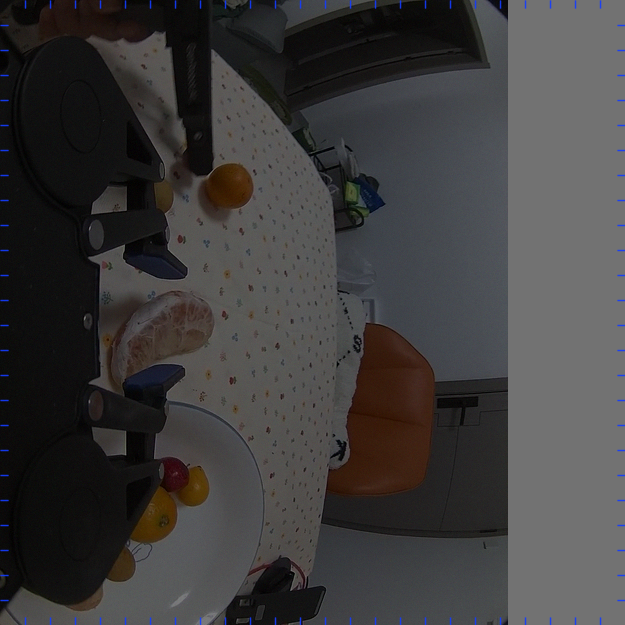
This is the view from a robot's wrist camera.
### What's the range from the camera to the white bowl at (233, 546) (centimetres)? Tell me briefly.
Estimated at 18.6 centimeters.

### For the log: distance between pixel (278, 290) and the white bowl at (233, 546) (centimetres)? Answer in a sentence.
I'd say 26.2 centimeters.

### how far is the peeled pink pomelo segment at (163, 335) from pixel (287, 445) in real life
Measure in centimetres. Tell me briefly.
Approximately 21.7 centimeters.

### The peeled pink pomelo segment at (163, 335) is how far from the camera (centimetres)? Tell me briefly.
Somewhere near 17.6 centimeters.

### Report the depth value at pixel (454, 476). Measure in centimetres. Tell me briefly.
Looks like 108.7 centimeters.

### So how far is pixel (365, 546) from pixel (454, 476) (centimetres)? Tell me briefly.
approx 59.2 centimeters

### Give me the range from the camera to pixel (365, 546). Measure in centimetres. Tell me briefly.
108.3 centimeters from the camera.

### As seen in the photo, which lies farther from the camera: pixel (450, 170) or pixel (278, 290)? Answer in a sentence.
Pixel (450, 170) is farther.

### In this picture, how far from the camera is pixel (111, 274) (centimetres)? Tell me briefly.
16.6 centimeters.

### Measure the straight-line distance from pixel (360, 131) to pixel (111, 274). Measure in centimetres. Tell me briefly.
Around 260.1 centimeters.

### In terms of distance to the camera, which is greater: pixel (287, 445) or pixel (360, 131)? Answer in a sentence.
Pixel (360, 131) is the more distant one.

